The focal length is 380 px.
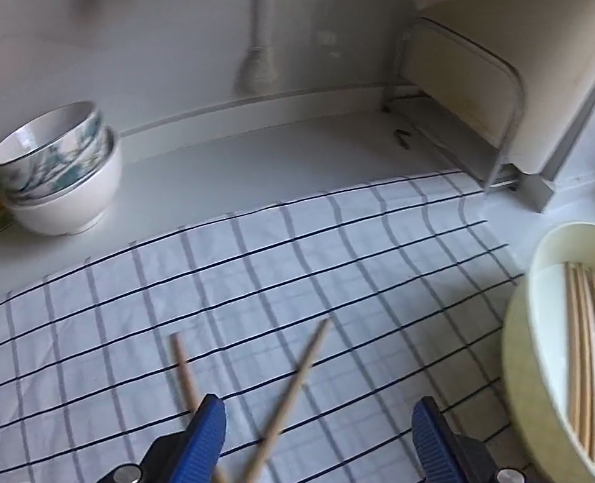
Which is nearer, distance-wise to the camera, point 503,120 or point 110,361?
point 110,361

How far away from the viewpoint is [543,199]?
1.369 ft

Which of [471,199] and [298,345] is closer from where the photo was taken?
[298,345]

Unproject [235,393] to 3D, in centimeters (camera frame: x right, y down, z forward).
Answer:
(-4.7, 11.0, 26.1)

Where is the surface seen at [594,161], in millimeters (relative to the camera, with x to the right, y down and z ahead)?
(422, -138, 423)

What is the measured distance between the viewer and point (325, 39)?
445mm

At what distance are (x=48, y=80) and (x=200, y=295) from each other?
298 mm

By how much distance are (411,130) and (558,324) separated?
34.0 centimetres

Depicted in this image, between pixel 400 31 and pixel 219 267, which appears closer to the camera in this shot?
pixel 219 267

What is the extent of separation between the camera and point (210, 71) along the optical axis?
0.419 meters

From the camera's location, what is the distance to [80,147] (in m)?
0.292

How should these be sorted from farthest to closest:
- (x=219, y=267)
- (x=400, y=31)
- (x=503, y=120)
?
(x=400, y=31), (x=503, y=120), (x=219, y=267)

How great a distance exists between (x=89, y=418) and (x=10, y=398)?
0.088 metres

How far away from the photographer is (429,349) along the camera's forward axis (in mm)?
292

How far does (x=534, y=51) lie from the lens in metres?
0.306

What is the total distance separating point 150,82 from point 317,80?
8.57 inches

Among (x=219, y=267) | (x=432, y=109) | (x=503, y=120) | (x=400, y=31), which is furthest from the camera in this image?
(x=432, y=109)

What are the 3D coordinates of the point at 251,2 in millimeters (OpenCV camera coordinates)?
(-56, -277, 374)

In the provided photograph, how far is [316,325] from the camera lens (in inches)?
11.94

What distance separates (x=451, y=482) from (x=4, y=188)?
15.33 inches

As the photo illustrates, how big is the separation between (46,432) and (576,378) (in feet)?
1.452

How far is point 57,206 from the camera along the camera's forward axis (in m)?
0.296

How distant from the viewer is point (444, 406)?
0.849 feet
